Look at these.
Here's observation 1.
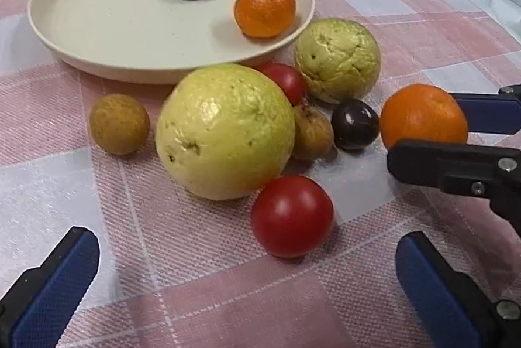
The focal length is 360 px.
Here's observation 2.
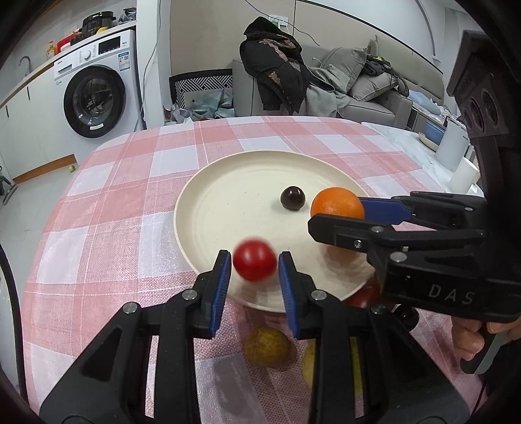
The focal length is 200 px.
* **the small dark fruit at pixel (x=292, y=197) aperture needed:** 1.0 inches
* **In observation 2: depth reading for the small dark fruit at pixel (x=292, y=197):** 7.6 inches
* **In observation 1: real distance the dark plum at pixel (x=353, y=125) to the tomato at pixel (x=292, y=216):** 2.6 inches
